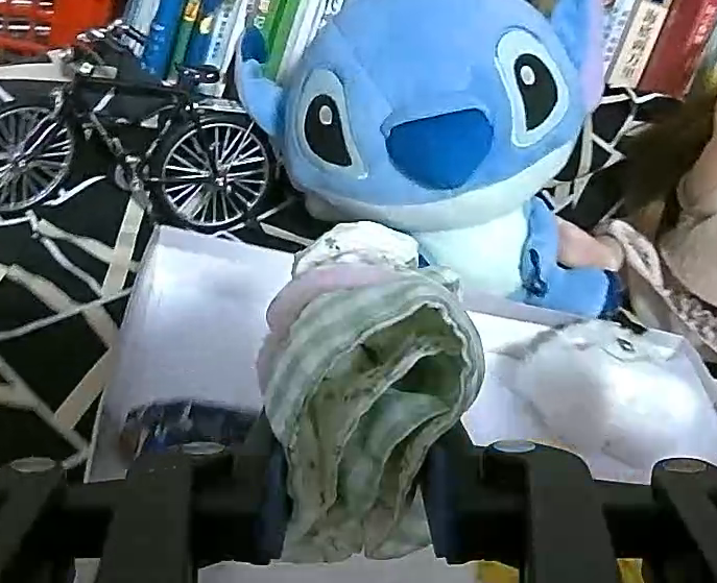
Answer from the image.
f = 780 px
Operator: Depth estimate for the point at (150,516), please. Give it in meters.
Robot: Maybe 0.082 meters.
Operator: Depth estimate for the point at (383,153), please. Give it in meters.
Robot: Maybe 0.347 meters.
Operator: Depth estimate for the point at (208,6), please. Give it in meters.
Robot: Maybe 0.409 meters.
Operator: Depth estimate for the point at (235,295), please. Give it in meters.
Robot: Maybe 0.374 meters.
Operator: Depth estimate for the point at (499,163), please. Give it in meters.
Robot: Maybe 0.353 meters.
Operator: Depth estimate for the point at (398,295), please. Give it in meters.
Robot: Maybe 0.119 meters.
